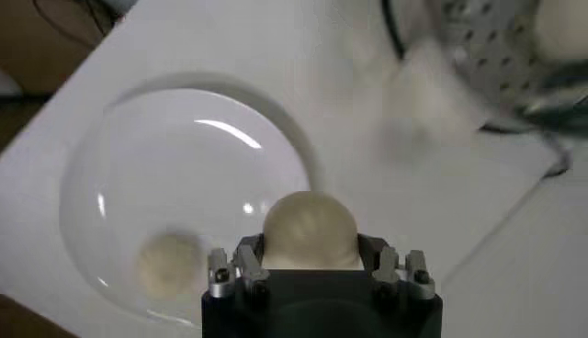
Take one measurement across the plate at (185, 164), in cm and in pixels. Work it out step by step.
Real size ≈ 31.2 cm
Opposite edges: (95, 287), (243, 105)
Size in the image = √((243 - 95)² + (287 - 105)²) = 235 px
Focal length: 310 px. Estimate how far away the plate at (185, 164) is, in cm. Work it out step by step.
Distance = focal length × real size / size in the image = 310 × 31.2 / 235 = 41.2 cm
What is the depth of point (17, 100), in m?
0.892
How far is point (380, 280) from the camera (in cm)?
14.8
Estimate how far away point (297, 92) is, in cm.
40.7
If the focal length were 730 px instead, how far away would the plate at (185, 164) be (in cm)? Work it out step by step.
Distance = focal length × real size / size in the image = 730 × 31.2 / 235 = 96.9 cm
